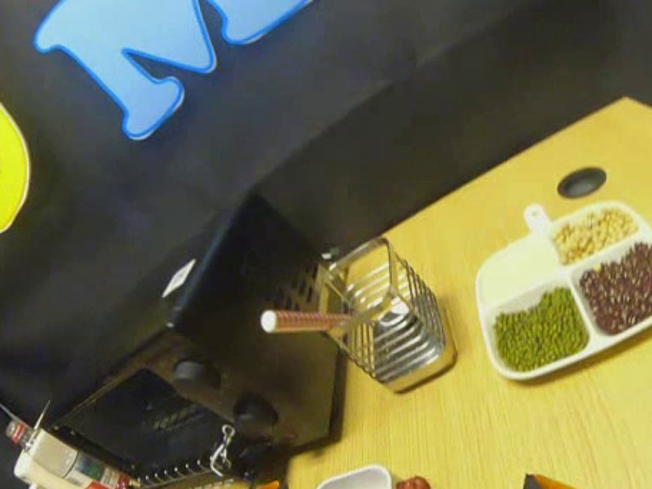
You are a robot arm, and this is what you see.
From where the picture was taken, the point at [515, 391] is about 10.8 inches away.
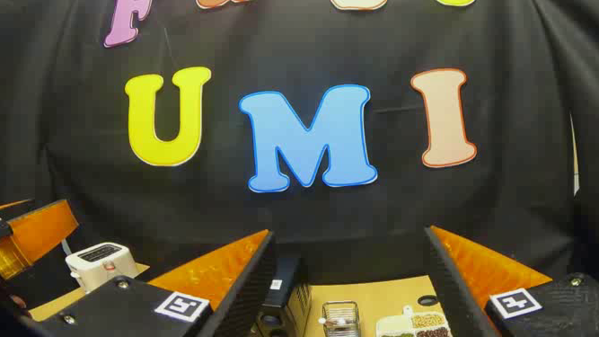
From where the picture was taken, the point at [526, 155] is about 24.5 inches away.
